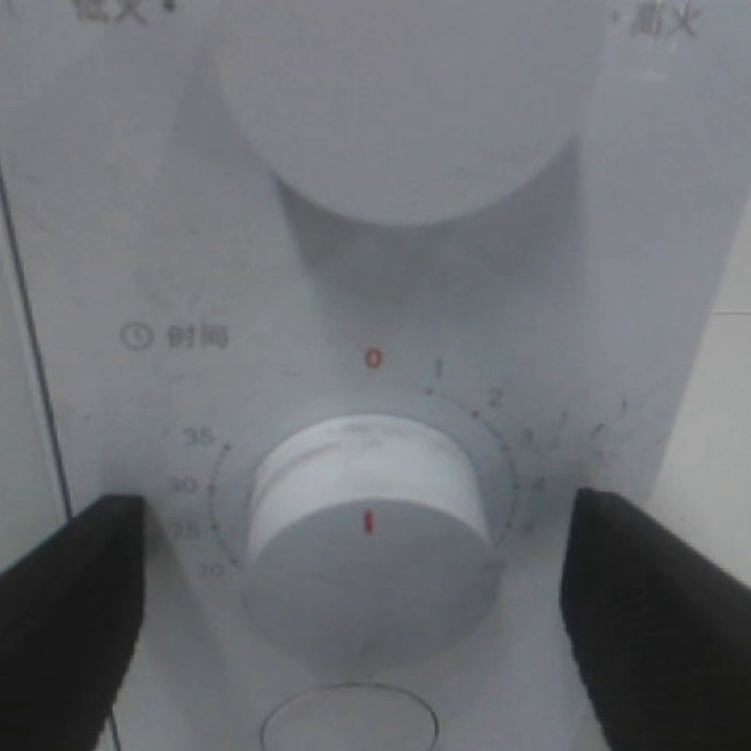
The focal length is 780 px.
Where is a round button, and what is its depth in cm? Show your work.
Position in the image: (343, 718)
Opposite edges: (269, 717), (435, 717)
Size in pixels = 435 - 269 = 166 px
Physical size ≈ 3.3 cm
Depth = focal length * physical size / size in pixels = 780 * 3.3 / 166 = 15.5 cm
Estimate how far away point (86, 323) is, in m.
0.105
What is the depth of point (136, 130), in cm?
9.2
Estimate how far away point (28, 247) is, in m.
0.099
